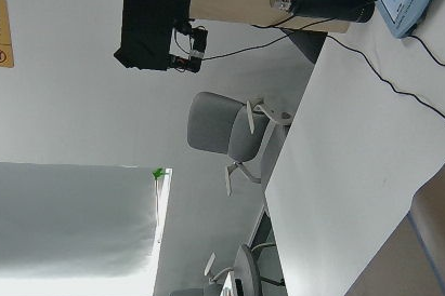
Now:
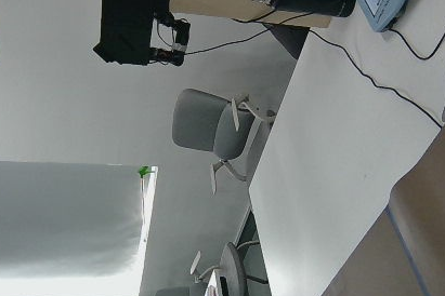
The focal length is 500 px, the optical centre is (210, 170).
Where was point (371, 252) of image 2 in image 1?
[393, 257]
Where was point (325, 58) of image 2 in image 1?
[343, 63]
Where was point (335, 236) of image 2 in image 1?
[353, 240]
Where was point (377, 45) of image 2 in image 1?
[397, 51]
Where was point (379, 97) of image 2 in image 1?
[399, 103]
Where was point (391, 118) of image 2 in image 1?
[411, 123]
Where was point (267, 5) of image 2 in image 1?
[287, 11]
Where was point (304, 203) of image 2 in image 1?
[322, 207]
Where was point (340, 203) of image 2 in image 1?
[359, 208]
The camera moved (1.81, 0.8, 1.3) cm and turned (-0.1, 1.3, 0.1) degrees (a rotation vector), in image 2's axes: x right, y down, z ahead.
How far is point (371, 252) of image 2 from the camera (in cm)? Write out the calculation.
In image 1: (393, 257)
Lens distortion: small
With the camera's turn undone = (393, 257) rotated by (0.1, -1.3, -0.1) degrees = (380, 255)
Parallax in x = 380 - 371 = 9 px, too small to triangulate
Depth by eye ≈ 81.5 cm
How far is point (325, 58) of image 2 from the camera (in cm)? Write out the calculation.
In image 1: (343, 63)
Lens distortion: small
With the camera's turn undone = (343, 63) rotated by (0.1, -1.3, -0.1) degrees = (331, 62)
Parallax in x = 331 - 325 = 6 px, too small to triangulate
Depth by eye ≈ 123.8 cm
